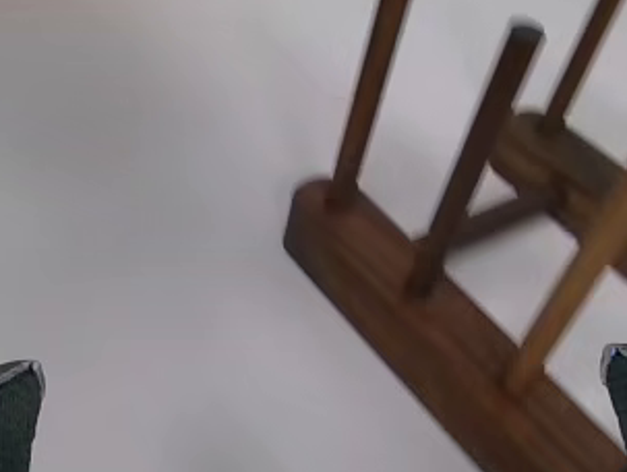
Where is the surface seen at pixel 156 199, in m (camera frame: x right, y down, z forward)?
(-0.049, -0.011, 0.254)

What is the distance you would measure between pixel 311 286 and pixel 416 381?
4.5cm

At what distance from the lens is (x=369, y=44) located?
21.3cm

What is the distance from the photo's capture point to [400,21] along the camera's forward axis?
208mm

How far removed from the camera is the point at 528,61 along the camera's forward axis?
179 millimetres

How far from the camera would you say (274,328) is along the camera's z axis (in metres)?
0.226

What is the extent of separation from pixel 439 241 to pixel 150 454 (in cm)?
9.0

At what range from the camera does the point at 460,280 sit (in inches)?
10.08

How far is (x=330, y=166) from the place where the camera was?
0.280m

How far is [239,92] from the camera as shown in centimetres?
30.1

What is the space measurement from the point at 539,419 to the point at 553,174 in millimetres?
108

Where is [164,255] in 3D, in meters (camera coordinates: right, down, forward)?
(-0.044, 0.006, 0.238)

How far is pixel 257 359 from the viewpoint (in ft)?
0.714

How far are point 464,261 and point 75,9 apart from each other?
180 mm

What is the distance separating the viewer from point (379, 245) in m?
0.232

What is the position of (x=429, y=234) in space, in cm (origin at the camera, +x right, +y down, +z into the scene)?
(2.9, 0.0, 21.3)
